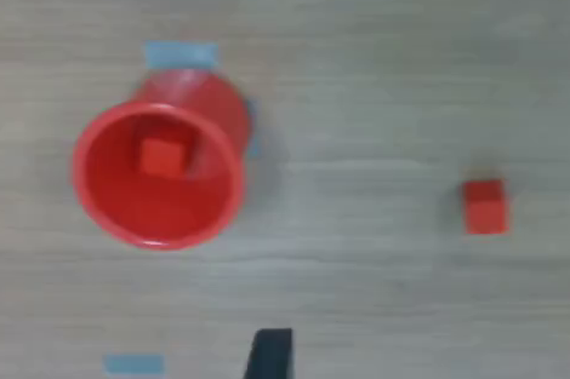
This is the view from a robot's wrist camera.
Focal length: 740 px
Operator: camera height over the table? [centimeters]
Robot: 42.0
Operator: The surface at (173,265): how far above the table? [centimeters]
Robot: 0.0
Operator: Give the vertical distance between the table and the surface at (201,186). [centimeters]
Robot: 2.2
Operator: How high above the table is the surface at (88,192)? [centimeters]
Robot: 7.2
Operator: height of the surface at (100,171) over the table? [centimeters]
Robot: 5.7
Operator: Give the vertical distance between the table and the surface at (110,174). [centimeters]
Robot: 4.8
